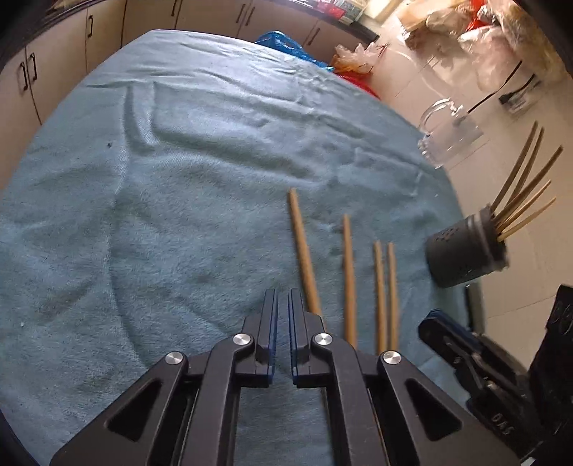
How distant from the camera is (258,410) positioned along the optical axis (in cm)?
10.3

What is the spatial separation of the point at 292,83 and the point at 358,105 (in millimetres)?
133

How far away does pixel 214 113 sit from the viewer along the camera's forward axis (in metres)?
0.174

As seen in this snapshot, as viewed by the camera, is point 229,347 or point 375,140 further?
point 375,140

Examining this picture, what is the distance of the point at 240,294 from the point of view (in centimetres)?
12.8

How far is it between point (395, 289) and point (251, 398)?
0.501ft

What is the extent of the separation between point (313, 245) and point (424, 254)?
167 millimetres

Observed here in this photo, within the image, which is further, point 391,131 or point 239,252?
point 391,131

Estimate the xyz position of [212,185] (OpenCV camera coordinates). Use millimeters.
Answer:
(-51, -38, 147)

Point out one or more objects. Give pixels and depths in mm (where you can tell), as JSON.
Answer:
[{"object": "glass mug", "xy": [451, 140]}, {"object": "blue towel", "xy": [179, 186], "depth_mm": 135}]

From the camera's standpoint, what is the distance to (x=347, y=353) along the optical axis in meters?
0.069

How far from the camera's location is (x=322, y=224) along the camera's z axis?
0.176 m

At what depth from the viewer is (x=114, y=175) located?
4.57 inches

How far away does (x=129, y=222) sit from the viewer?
112 millimetres

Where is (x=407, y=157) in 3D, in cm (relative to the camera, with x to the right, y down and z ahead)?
(21.1, -14.0, 31.8)

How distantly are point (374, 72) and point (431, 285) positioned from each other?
3.686 ft

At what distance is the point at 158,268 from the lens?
0.368ft

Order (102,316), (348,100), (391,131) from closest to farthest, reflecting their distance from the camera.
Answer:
(102,316)
(348,100)
(391,131)
